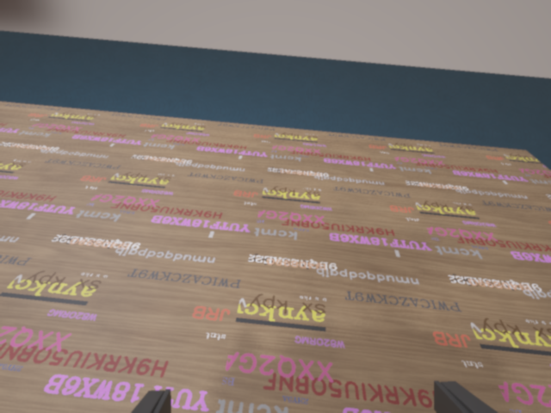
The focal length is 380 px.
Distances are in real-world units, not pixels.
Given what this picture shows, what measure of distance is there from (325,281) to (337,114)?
7.975 feet

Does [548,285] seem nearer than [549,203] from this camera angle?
Yes

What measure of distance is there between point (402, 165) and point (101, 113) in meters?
0.42

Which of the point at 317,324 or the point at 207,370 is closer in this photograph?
the point at 207,370

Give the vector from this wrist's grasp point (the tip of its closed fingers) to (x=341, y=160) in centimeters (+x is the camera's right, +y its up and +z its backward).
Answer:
(7.2, 11.2, -34.7)

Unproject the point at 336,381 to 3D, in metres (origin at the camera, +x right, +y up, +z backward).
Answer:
(0.034, -0.097, -0.209)

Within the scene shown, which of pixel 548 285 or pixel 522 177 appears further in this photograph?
pixel 522 177

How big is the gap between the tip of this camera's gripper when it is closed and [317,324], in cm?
13.4

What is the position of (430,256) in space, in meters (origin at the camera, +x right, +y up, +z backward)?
(0.128, -0.041, -0.309)

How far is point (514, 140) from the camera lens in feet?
7.75

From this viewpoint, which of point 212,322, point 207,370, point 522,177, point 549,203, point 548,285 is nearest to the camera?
point 207,370

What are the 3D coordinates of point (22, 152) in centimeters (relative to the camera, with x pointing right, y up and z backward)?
(-28.0, 6.0, -41.7)

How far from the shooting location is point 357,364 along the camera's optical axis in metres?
0.22

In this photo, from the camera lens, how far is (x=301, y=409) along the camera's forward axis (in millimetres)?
194

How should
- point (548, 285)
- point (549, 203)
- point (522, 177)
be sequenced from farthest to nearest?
point (522, 177)
point (549, 203)
point (548, 285)

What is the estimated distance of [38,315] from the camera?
0.764 feet

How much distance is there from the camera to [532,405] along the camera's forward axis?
204mm

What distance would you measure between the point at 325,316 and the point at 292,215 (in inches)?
4.69

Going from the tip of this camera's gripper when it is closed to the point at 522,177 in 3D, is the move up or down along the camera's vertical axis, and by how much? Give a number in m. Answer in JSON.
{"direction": "up", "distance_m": 0.091}

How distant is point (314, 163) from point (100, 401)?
0.33m

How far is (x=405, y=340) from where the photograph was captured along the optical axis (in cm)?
23.6

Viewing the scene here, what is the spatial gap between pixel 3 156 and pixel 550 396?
51.5cm

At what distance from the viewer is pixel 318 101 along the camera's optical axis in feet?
9.19

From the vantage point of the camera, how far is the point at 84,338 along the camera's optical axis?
0.725ft

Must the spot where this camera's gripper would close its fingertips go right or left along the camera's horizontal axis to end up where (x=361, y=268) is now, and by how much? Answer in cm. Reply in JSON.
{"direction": "right", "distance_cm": 5.8}

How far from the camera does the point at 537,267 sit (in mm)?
307
